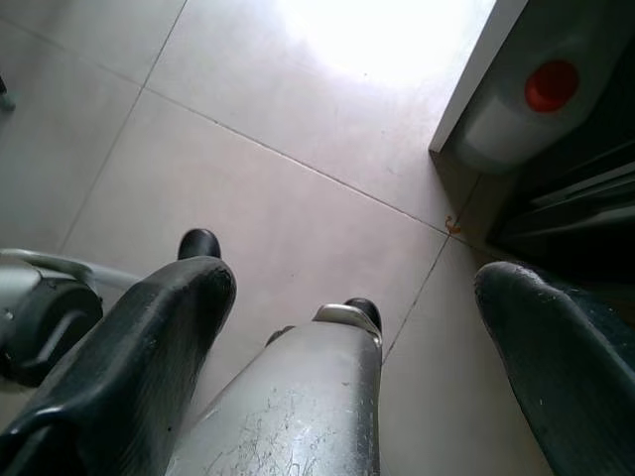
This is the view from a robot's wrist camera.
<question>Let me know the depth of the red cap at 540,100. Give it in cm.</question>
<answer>43.4</answer>
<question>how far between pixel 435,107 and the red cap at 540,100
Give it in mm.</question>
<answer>227</answer>
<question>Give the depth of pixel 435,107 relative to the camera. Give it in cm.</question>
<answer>64.7</answer>
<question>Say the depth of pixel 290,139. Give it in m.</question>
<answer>0.677</answer>
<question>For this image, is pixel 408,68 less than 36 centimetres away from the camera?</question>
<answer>no</answer>
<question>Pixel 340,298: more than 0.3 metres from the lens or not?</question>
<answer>yes</answer>
